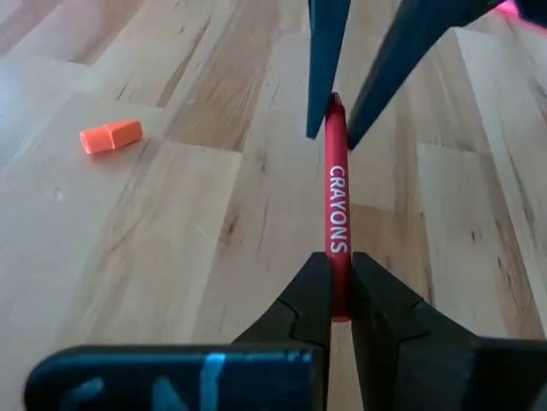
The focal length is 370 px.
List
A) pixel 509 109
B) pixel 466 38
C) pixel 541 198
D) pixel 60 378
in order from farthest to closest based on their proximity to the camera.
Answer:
pixel 466 38 > pixel 509 109 > pixel 541 198 > pixel 60 378

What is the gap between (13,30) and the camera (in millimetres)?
224

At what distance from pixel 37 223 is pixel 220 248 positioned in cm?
7.1

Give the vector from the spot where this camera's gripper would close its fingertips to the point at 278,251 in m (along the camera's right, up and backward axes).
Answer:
(-0.018, 0.001, -0.043)

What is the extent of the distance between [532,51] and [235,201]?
27.2 cm

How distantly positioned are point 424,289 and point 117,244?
0.401 feet

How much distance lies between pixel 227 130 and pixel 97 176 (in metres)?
0.06

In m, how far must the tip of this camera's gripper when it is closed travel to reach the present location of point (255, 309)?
0.04

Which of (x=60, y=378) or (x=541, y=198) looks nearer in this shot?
(x=60, y=378)

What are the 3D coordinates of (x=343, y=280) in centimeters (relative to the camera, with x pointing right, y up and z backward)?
(1.7, -1.9, -9.0)

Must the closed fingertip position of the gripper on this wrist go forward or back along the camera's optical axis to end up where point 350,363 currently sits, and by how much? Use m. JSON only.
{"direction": "forward", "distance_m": 0.019}

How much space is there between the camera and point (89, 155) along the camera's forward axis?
0.569 ft

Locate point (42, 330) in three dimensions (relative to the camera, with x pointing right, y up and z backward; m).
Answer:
(-0.075, -0.041, -0.127)

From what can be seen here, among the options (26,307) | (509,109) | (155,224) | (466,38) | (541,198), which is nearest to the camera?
(26,307)

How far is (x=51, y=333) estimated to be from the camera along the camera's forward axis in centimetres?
12.7

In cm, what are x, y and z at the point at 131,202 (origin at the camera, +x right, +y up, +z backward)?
(-5.9, 0.1, -16.0)

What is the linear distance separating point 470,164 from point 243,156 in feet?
0.39

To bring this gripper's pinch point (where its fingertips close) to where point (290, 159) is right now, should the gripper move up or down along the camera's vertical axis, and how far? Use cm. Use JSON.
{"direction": "up", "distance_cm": 4.3}

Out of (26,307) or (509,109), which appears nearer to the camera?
(26,307)

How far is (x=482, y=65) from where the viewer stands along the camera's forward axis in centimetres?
25.1

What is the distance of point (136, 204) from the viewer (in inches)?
6.26

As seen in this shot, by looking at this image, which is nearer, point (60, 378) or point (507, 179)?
point (60, 378)

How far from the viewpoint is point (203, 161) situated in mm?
176

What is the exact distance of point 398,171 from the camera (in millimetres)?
182

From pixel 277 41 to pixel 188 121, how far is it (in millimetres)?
95

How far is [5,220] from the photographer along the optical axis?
0.495 feet

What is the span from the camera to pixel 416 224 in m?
0.16
